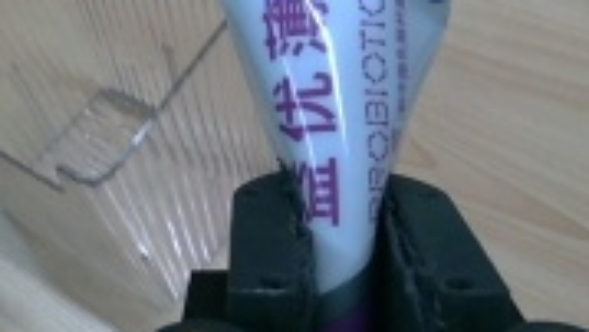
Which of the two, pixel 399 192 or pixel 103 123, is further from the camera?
pixel 103 123

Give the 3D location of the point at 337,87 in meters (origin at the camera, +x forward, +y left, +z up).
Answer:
(0.086, -0.005, 0.009)

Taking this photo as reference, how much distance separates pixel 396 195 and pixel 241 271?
0.029m

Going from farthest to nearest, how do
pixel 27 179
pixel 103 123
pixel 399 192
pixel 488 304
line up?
1. pixel 103 123
2. pixel 27 179
3. pixel 399 192
4. pixel 488 304

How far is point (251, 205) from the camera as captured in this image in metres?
0.093

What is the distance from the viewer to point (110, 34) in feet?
1.006

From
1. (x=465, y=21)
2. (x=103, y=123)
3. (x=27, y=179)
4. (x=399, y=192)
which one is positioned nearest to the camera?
(x=399, y=192)

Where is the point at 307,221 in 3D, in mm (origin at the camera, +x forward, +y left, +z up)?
(89, -2, -7)

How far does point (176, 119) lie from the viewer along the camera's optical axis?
0.683ft

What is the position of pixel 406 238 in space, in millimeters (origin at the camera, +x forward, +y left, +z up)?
(89, -14, -9)

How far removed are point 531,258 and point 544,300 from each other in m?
0.018

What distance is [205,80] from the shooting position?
21.1 cm

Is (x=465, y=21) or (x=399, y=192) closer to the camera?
(x=399, y=192)

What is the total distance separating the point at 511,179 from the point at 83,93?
0.646 feet

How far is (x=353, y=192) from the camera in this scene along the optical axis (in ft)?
0.290

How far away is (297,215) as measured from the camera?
3.57 inches

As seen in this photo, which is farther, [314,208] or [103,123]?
[103,123]

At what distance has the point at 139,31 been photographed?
0.959ft

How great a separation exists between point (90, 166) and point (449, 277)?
267 millimetres

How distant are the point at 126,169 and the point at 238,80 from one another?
51mm

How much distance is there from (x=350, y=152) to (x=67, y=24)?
245 millimetres

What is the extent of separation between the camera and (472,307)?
75 millimetres

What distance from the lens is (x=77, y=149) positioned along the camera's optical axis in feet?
1.071
